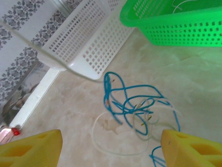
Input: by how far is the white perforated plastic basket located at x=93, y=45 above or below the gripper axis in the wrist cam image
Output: Up by 2.0 cm.
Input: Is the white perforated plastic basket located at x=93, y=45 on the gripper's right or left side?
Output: Left.
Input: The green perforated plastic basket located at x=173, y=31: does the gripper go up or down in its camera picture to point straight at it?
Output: Up.
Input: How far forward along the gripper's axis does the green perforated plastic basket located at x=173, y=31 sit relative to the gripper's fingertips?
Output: Approx. 18.2 cm.
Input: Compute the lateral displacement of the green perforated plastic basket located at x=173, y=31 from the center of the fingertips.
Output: Right by 10.8 cm.
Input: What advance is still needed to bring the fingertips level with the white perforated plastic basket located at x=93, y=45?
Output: Approx. 23.3 cm.
